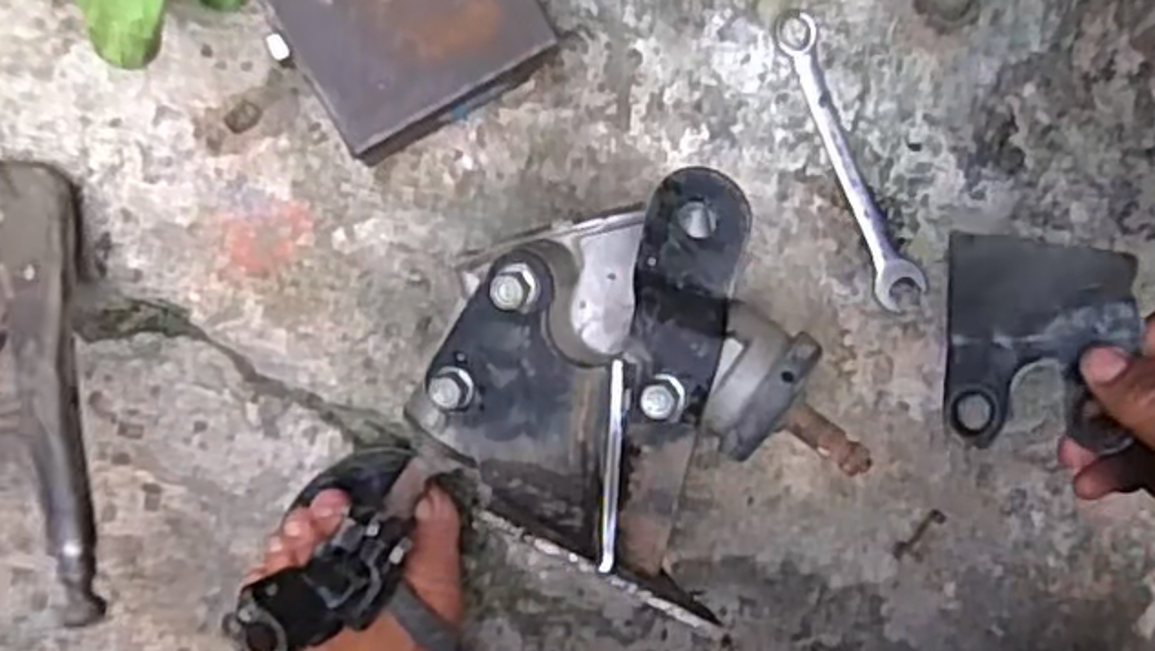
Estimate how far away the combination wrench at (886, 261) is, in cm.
58.3
